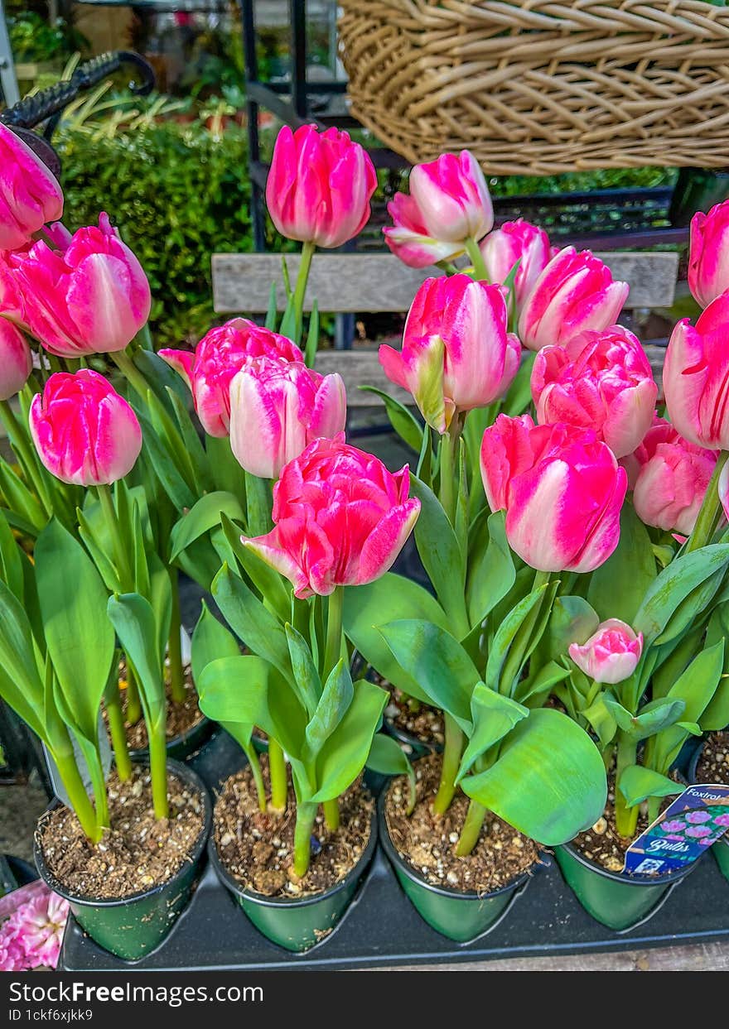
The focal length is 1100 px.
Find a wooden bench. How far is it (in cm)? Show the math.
Position in the image: (398, 297)
Opposite edges: (216, 301), (673, 293)
Apparent size = √((673 − 216)² + (301 − 293)²) = 457 px
Physical size ≈ 45.8 cm
Depth = focal length × physical size ÷ apparent size = 1100 × 45.8 ÷ 457 = 110.2 cm
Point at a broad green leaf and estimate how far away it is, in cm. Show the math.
Position in the image: (74, 622)
Opposite edges: (54, 520), (94, 738)
Apparent size = √((94 − 54)² + (738 − 520)²) = 222 px
Physical size ≈ 14.8 cm
Depth = focal length × physical size ÷ apparent size = 1100 × 14.8 ÷ 222 = 73.3 cm
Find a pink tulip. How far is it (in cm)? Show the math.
Position in the image: (335, 517)
Opposite edges: (280, 571), (406, 466)
Apparent size = √((406 − 280)² + (571 − 466)²) = 164 px
Physical size ≈ 8.1 cm
Depth = focal length × physical size ÷ apparent size = 1100 × 8.1 ÷ 164 = 54.3 cm
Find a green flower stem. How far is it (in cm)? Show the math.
Position in the image: (175, 643)
Opposite edges: (173, 568), (177, 703)
Apparent size = √((177 − 173)² + (703 − 568)²) = 135 px
Physical size ≈ 10.9 cm
Depth = focal length × physical size ÷ apparent size = 1100 × 10.9 ÷ 135 = 88.8 cm
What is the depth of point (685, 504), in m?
0.643
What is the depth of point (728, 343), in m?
0.547
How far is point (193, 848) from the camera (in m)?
0.771
